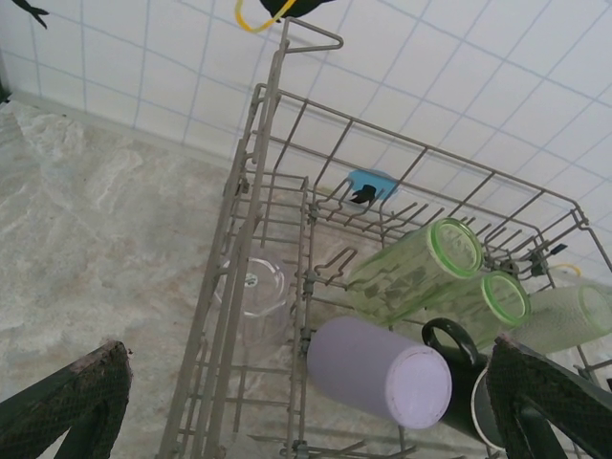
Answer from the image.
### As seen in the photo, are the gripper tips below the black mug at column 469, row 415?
No.

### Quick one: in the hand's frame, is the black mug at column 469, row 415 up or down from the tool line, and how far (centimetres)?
Around 22.5 cm down, I think.

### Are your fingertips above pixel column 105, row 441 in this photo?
Yes.

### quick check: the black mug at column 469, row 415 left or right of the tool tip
I'd say right.

